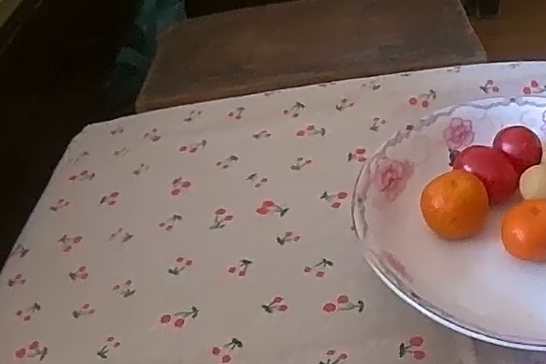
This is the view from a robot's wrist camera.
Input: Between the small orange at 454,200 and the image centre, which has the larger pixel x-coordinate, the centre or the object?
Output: The object.
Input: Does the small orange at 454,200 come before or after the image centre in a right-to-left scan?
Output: Before.
